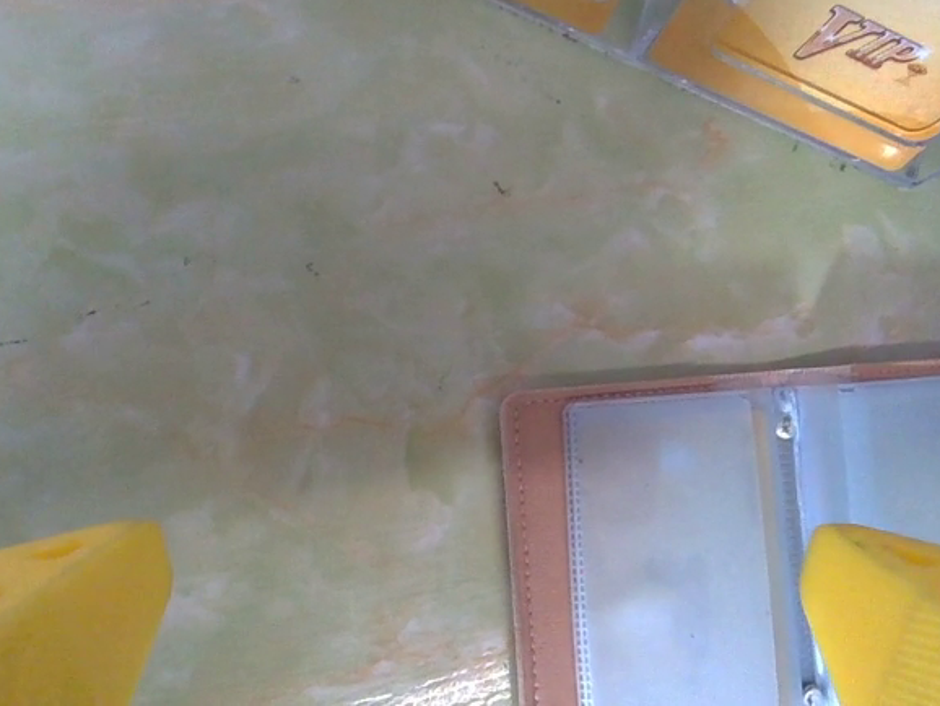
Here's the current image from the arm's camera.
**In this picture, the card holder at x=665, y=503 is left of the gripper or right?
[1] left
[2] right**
2

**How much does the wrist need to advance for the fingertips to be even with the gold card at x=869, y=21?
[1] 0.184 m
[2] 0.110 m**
2

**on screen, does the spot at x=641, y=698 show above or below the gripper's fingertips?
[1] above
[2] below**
2

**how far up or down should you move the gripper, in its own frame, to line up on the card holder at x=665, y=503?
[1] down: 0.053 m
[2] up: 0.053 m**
1

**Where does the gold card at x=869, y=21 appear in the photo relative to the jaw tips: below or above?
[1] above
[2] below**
1

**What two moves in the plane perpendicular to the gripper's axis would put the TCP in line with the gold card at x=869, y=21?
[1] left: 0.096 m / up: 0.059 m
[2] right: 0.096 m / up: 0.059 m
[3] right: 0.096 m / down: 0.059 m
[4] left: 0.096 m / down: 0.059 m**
2

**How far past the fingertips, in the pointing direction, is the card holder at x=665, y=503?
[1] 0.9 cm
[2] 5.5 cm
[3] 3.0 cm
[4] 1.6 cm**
2

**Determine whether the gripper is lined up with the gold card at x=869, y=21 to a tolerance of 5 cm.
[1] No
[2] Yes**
1

